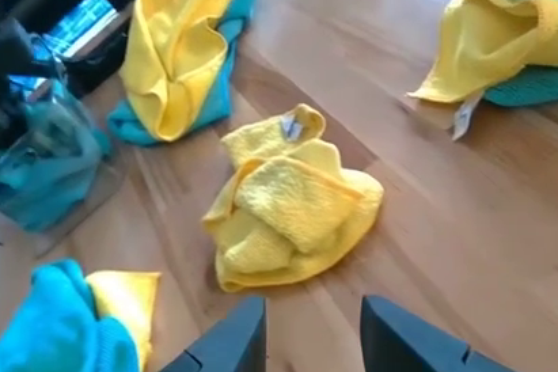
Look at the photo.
The distance between the lens and the yellow towel at pixel column 289, row 217 is two hundred eighty-three millimetres.
To center on the small yellow cloth at pixel column 124, row 289, the arm must translate left.
The distance from the camera to the teal microfiber towel at pixel column 63, row 361 is two hundred ninety-nine millimetres.
